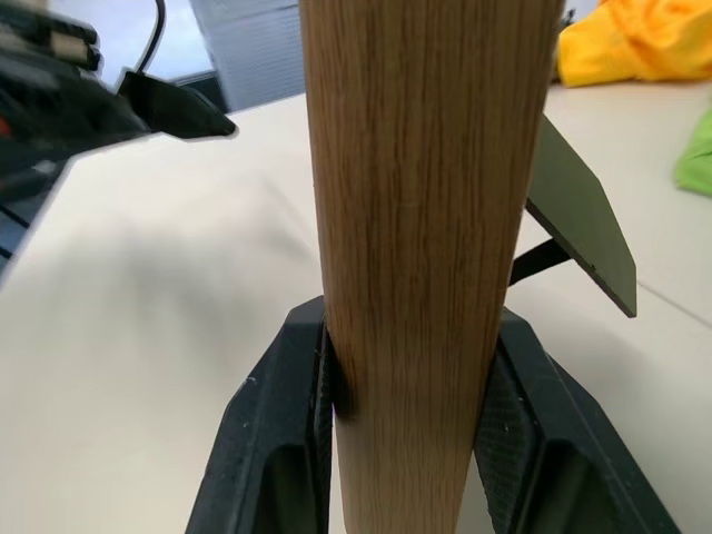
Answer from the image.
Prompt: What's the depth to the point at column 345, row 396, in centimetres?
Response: 7.5

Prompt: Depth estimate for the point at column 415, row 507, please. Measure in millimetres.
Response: 90

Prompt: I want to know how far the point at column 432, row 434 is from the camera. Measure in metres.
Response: 0.077

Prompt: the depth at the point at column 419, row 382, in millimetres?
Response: 70

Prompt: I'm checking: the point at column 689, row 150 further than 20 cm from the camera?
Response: Yes.

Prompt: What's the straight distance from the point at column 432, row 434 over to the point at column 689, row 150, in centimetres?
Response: 32.8

